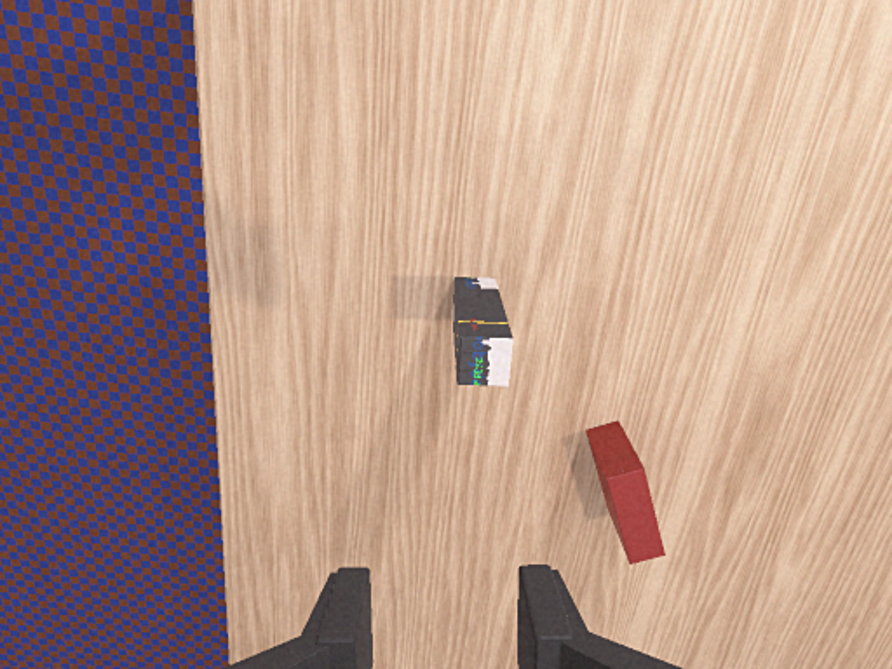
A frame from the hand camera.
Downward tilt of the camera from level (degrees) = 67°
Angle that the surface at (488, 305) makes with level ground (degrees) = 90°
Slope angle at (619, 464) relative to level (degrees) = 90°
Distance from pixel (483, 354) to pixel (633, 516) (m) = 0.172 m
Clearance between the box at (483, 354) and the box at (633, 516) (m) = 0.110 m
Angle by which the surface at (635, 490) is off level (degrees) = 0°
